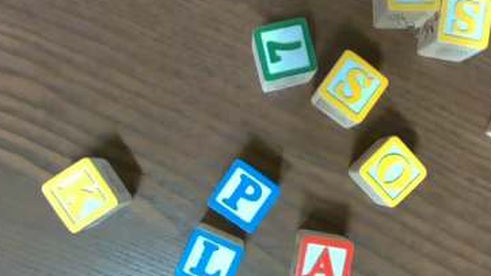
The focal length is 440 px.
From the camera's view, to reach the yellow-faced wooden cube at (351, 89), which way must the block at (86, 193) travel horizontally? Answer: right
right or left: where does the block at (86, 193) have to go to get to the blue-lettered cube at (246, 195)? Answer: right
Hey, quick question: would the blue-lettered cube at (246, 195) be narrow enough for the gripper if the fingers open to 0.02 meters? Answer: No.
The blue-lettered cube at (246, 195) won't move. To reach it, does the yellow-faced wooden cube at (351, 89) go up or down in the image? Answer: down
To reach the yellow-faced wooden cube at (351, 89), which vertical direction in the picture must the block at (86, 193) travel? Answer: up
